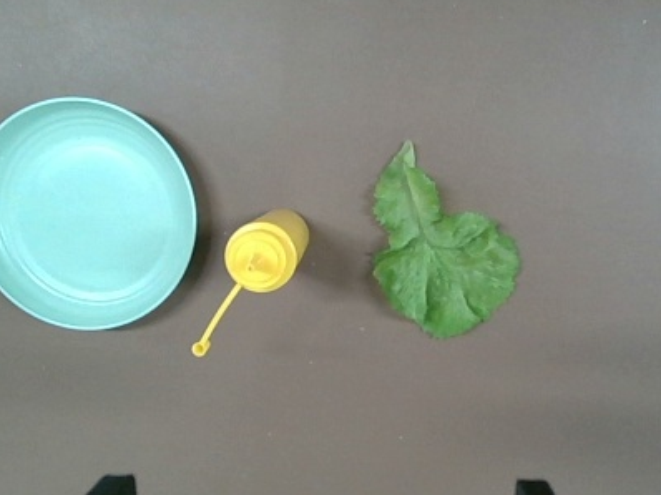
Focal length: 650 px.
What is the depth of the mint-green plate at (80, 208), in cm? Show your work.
Actual size ≈ 19.7 cm
Opposite edges: (80, 98), (80, 328)
Apparent size = 328 - 98 = 230 px
Depth = focal length · actual size / apparent size = 650 · 19.7 / 230 = 55.7 cm
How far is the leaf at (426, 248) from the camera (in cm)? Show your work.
Actual size ≈ 14.4 cm
Opposite edges: (375, 200), (494, 312)
Apparent size = √((494 - 375)² + (312 - 200)²) = 163 px
Depth = focal length · actual size / apparent size = 650 · 14.4 / 163 = 57.4 cm
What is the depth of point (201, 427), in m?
0.601
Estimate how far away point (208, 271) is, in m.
0.576
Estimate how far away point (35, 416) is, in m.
0.603
